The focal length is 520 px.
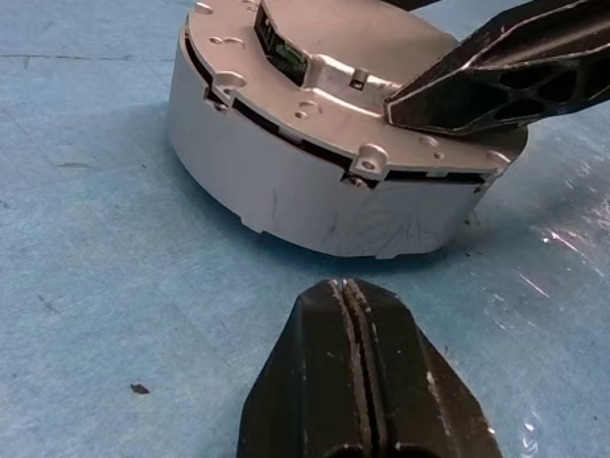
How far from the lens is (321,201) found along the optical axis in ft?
0.378

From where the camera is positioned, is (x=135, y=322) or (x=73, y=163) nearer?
(x=135, y=322)

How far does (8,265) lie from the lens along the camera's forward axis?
0.335 ft

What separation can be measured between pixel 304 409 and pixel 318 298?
0.028 meters

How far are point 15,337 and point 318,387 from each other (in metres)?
0.060

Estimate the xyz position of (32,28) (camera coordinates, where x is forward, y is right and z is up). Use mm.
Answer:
(172, -90, 67)

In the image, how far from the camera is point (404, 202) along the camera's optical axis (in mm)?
117

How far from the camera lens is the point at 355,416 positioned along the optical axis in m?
0.061

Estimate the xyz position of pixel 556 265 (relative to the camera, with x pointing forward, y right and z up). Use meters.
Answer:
(0.166, 0.080, -0.012)

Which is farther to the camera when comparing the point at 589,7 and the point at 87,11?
the point at 87,11

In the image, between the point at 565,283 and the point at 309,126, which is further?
the point at 565,283

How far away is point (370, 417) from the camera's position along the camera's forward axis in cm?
6.3

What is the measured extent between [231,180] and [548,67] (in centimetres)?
7.0

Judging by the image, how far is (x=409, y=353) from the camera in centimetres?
7.0

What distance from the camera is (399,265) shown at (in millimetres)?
140

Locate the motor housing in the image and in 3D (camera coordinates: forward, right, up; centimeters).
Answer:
(309,206), at (11.7, 0.1, 0.5)

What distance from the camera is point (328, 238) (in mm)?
122
